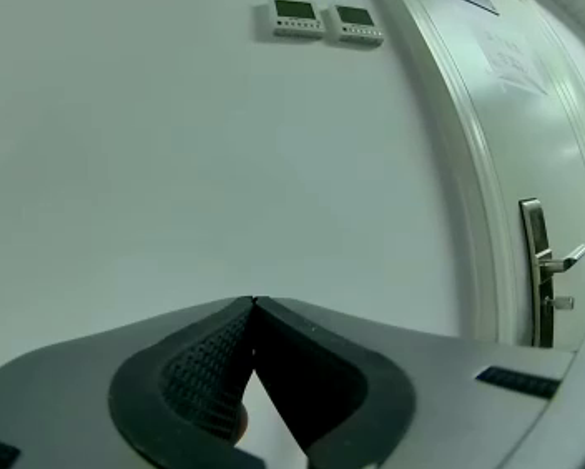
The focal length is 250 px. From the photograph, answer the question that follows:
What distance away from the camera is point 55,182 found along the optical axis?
0.222 m

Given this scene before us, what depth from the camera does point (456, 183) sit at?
363mm

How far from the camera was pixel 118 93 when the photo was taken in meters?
0.248

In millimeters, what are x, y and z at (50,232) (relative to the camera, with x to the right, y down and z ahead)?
(-282, 13, 219)

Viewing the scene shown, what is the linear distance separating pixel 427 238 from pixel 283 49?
346mm

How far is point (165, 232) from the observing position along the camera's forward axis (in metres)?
0.255

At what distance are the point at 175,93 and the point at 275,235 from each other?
0.225m

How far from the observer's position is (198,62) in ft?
0.912

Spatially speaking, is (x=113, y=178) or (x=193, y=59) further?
(x=193, y=59)

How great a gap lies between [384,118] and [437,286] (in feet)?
0.812

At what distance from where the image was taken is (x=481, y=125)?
411 millimetres

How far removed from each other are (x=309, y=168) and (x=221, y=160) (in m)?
0.108

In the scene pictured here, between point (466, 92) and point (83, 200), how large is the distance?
672 millimetres

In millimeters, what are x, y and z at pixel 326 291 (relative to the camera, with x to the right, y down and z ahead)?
(39, 66, 294)

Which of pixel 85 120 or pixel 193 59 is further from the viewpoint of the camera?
pixel 193 59

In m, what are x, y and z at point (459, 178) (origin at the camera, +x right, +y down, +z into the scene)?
(0.266, -0.076, 0.363)

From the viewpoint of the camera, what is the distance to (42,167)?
0.713ft

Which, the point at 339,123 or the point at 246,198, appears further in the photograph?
the point at 339,123

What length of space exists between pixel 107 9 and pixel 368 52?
1.549ft

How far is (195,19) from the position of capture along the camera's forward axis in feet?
0.926

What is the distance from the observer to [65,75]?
8.89 inches
